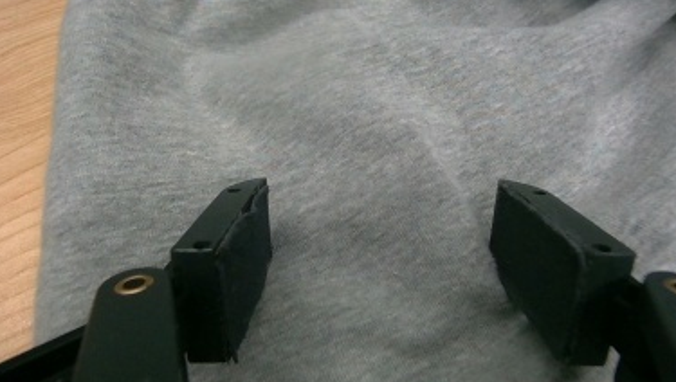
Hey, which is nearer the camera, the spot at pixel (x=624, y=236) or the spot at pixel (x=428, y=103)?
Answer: the spot at pixel (x=624, y=236)
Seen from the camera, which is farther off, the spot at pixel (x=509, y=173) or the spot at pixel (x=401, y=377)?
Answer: the spot at pixel (x=509, y=173)
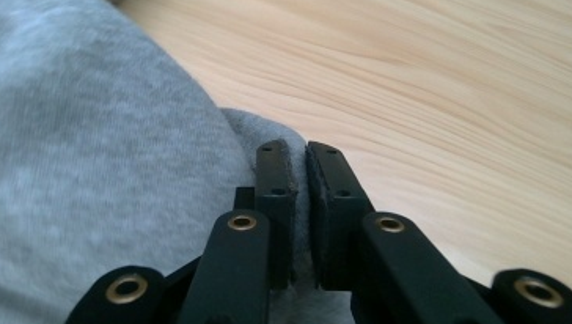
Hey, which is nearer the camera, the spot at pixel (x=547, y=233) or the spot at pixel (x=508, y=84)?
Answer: the spot at pixel (x=547, y=233)
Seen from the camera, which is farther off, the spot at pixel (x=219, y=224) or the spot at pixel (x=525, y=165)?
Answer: the spot at pixel (x=525, y=165)
